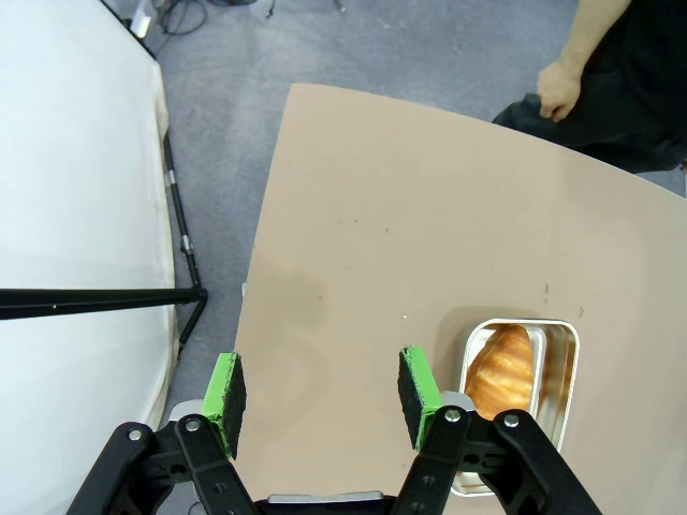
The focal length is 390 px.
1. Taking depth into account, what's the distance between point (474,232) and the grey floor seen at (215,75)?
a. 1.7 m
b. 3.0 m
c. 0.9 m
a
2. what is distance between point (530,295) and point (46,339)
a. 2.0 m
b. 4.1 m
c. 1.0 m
c
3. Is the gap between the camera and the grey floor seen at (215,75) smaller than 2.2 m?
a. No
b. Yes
b
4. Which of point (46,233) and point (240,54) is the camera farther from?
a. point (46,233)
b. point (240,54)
b
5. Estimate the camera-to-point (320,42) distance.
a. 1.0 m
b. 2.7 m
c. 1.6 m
c
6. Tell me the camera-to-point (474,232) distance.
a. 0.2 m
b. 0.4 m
b
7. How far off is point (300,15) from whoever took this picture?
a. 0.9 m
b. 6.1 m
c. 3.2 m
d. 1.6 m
d
